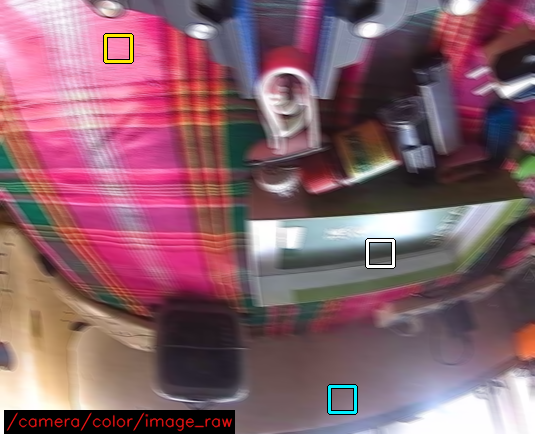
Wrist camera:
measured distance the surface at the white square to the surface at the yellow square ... 299 mm
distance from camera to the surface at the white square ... 312 mm
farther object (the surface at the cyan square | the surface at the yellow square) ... the surface at the cyan square
